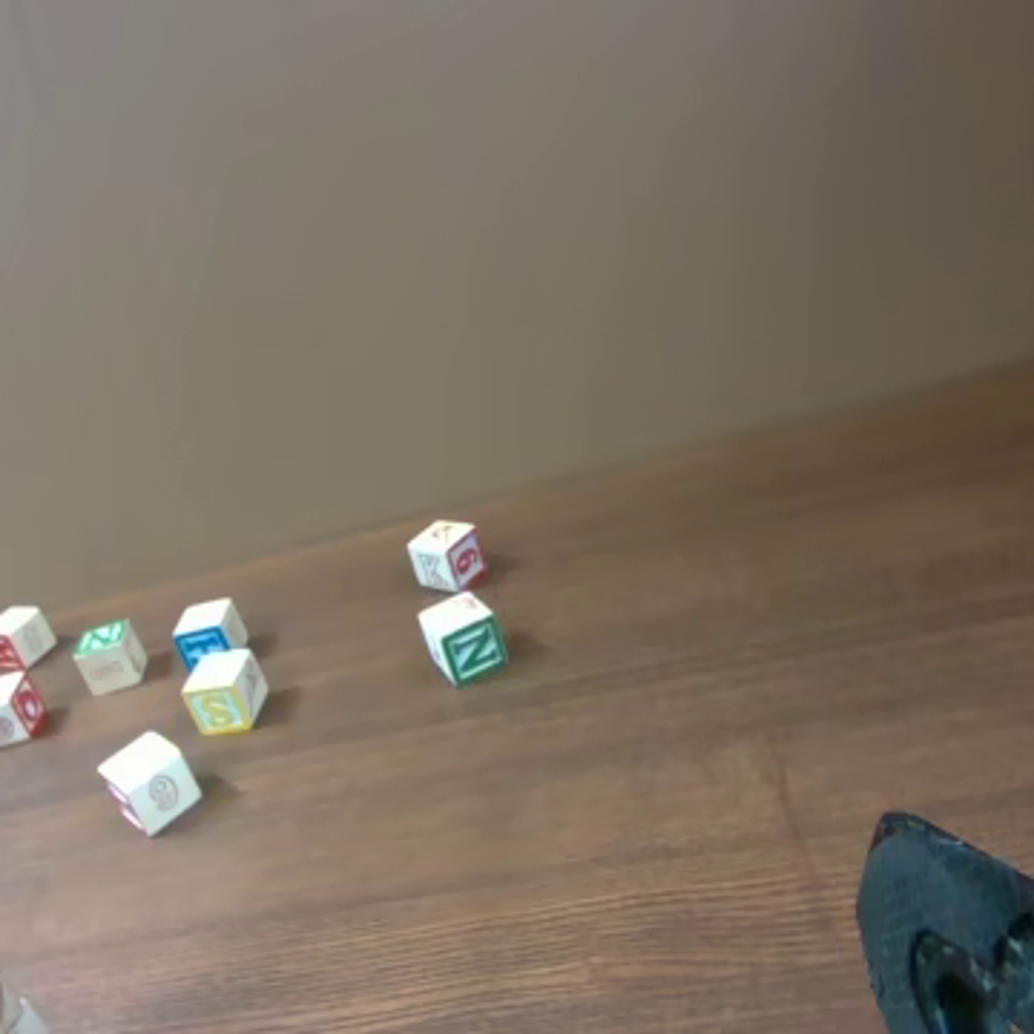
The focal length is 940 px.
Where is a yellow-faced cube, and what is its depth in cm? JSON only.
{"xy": [228, 687], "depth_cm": 46.5}
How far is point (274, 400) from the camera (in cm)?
62.2
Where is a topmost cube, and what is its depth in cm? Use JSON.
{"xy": [443, 550], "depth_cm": 53.0}
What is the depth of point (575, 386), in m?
0.612
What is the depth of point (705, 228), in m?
0.566
